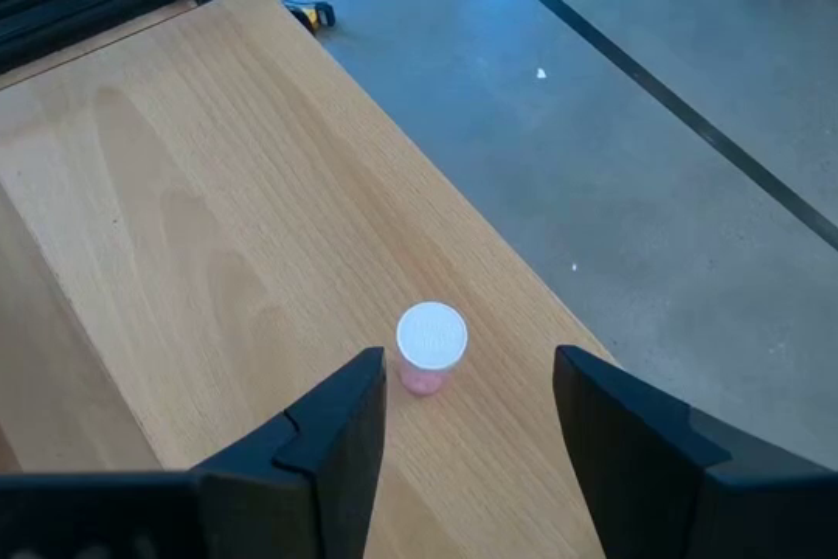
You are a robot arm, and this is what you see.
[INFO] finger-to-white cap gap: 3.0in
